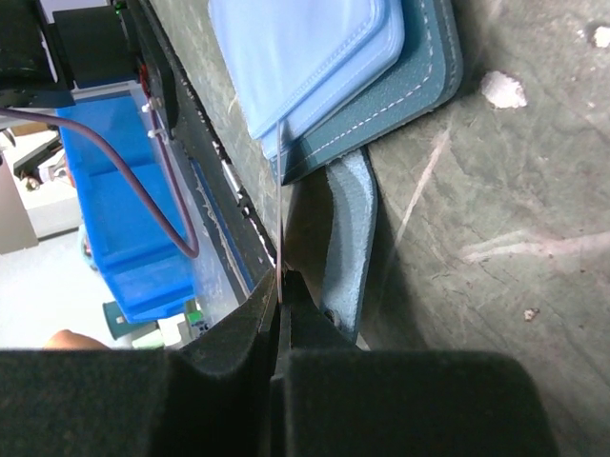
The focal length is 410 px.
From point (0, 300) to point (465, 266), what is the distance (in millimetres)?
3441

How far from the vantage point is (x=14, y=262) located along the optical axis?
289.2 cm

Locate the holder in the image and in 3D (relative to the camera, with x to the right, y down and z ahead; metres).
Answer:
(322, 67), at (0.004, -0.035, 0.090)

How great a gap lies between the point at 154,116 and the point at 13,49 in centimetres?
17.0

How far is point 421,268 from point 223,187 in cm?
18.9

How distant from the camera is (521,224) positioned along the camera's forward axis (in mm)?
68

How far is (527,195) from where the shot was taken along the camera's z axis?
65 mm

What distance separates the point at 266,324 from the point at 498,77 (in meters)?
0.066

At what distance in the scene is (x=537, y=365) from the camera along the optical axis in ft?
0.242

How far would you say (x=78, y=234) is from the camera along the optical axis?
3.055 meters

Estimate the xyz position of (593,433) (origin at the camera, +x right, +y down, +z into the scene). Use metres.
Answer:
(0.047, 0.034, 0.068)

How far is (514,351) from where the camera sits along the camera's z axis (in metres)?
0.078

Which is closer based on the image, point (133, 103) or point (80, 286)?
point (133, 103)

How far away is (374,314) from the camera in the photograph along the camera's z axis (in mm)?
126

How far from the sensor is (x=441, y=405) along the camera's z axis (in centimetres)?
3.1

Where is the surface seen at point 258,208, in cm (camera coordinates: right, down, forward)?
(-2.3, -1.0, 20.7)

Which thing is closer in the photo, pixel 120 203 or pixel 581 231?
pixel 581 231

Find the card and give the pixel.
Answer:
[279,215]

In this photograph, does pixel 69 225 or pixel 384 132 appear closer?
pixel 384 132
